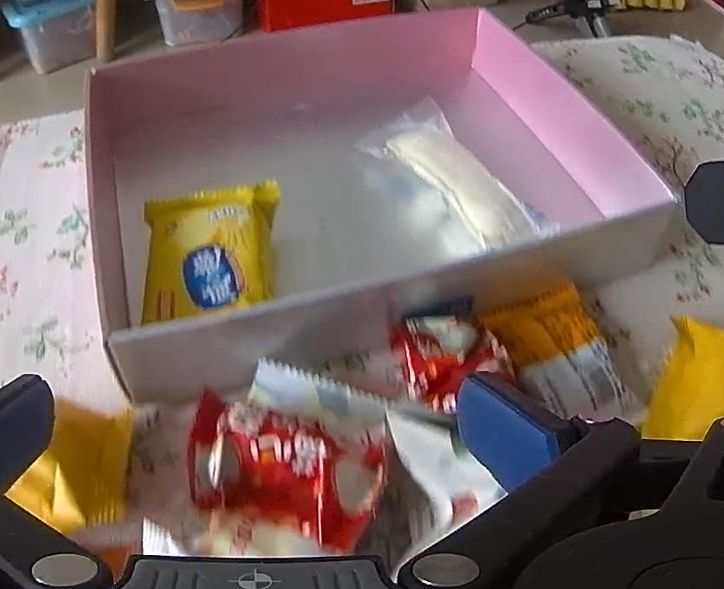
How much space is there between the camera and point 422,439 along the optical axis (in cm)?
18.6

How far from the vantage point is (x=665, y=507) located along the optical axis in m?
0.075

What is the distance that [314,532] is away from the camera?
0.190 meters

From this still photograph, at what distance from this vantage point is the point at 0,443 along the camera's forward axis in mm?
100

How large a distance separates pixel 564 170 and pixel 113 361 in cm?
25.9

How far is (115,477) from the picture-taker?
200 mm

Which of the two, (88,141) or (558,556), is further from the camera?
(88,141)

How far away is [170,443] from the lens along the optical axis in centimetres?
24.0

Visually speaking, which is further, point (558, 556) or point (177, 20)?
point (177, 20)

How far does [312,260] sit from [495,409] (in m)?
0.184

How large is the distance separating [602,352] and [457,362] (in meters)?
0.070

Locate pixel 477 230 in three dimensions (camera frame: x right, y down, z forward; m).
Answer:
(0.052, -0.028, 0.286)

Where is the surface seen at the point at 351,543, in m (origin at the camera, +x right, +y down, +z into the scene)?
(-0.001, 0.075, 0.186)

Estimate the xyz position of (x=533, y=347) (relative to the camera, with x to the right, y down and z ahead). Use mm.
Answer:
(70, 22, 259)

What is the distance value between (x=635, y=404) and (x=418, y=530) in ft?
0.336

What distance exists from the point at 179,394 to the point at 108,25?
0.933m

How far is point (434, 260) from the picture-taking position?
0.301 m

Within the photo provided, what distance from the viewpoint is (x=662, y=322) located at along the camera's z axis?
285mm

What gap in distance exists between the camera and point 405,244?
1.011 feet

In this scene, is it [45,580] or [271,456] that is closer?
[45,580]

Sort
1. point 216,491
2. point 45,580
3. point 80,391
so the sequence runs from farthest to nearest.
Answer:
point 80,391 > point 216,491 > point 45,580

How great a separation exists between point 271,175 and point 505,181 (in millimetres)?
126

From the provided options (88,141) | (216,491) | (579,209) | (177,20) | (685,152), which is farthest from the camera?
(177,20)
